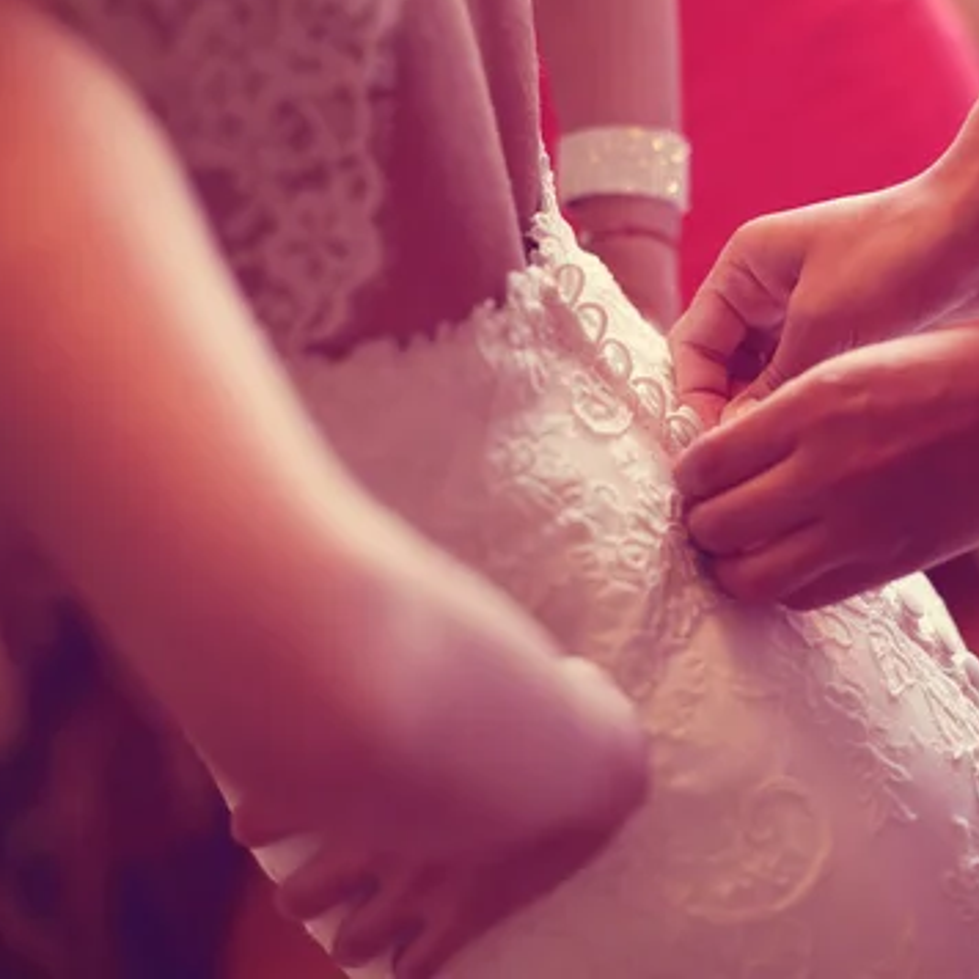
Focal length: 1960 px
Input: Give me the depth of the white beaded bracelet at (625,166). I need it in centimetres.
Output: 90.8 cm or so.
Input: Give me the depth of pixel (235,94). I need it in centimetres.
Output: 54.7 cm or so.
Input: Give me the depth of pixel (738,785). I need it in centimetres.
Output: 60.9 cm or so.
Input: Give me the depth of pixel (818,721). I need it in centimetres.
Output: 62.7 cm or so.
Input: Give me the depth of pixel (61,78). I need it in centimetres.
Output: 48.6 cm or so.
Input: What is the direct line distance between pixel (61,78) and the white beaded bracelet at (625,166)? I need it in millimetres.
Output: Just about 444 mm.
